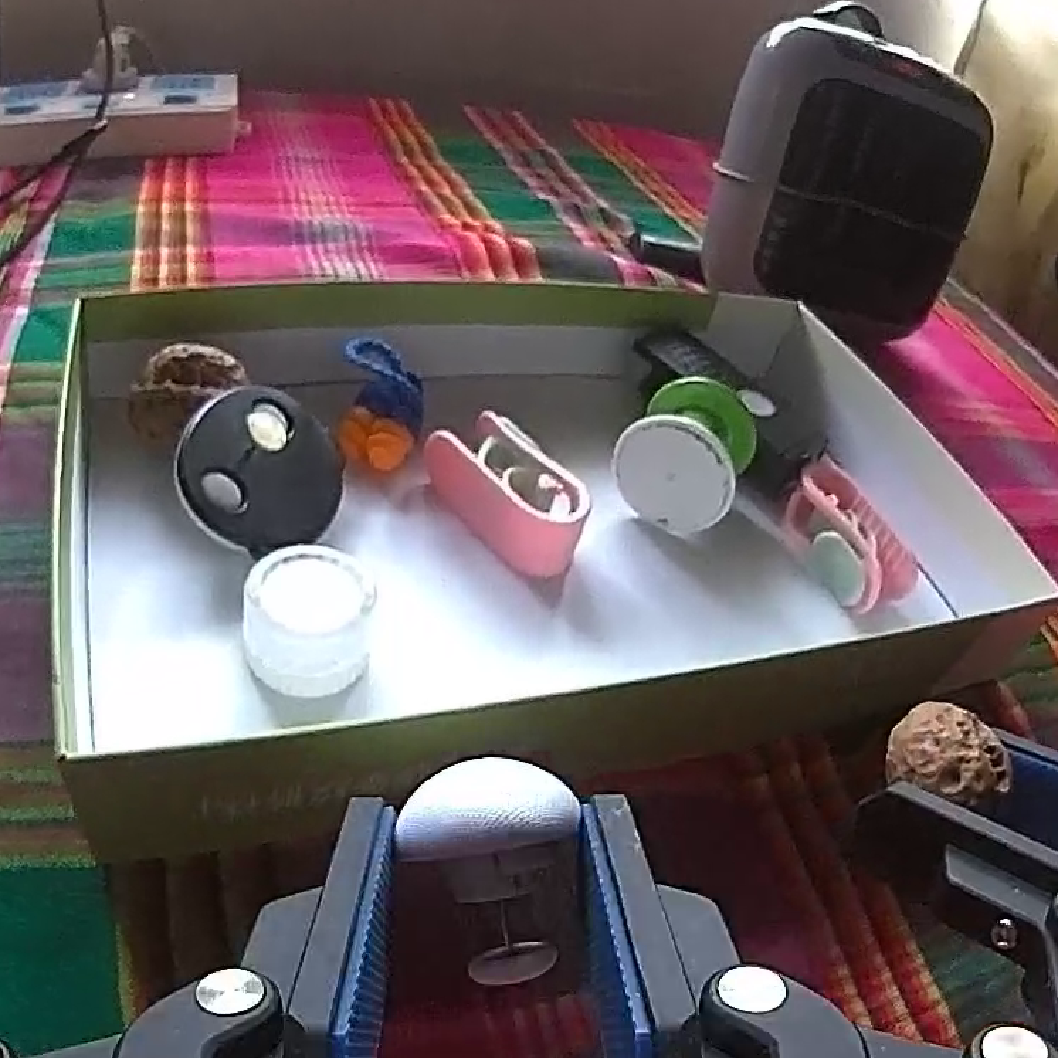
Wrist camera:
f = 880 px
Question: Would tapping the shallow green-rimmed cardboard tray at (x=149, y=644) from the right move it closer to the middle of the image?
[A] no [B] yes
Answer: A

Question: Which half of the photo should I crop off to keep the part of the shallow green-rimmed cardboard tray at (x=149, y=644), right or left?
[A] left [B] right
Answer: B

